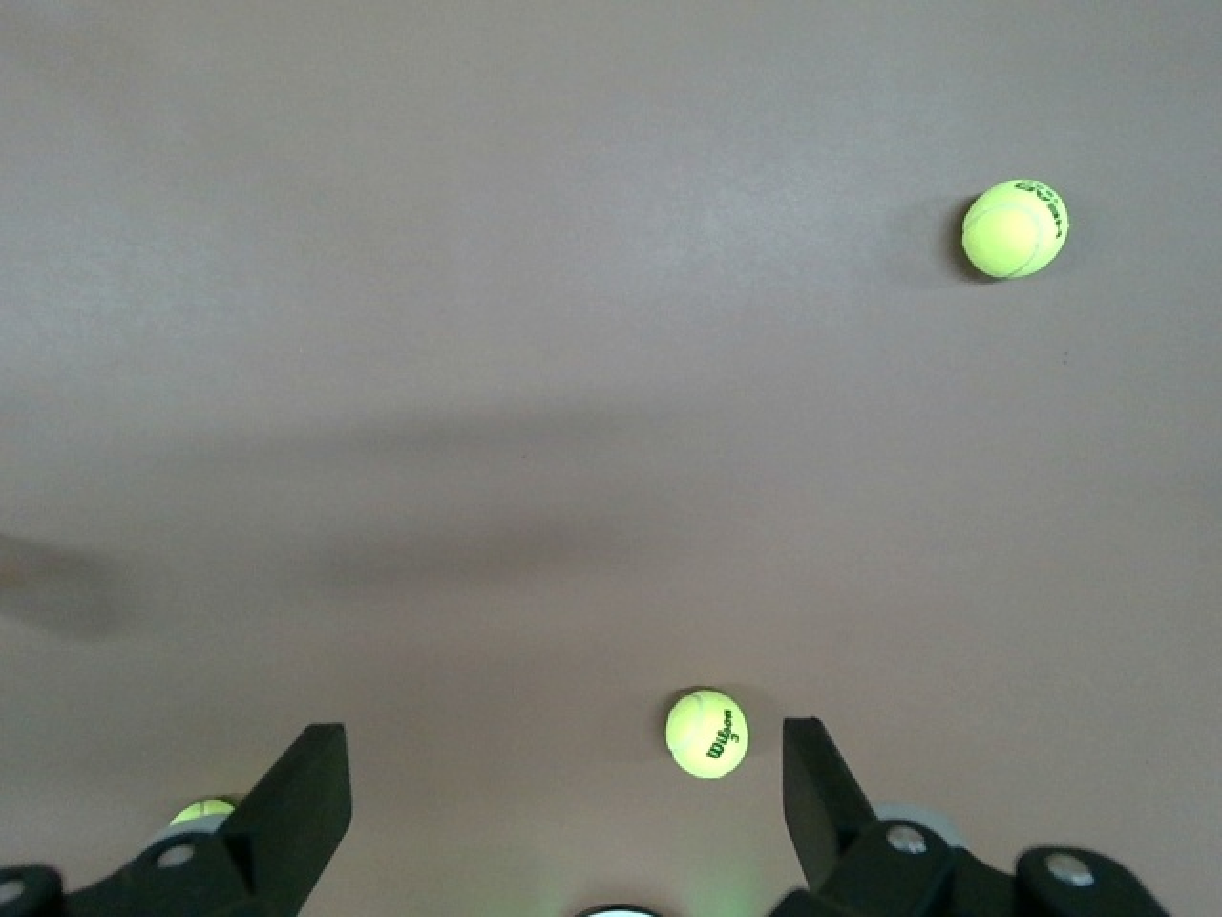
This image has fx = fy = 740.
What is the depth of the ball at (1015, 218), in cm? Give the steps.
True size ≈ 6.4 cm
Edges: (1015, 180), (1015, 276)
Apparent size = 276 − 180 = 96 px
Distance from the camera = focal length × true size / apparent size = 740 × 6.4 / 96 = 49.3 cm
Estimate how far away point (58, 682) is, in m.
0.665
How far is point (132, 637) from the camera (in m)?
0.653
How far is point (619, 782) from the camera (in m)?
0.669
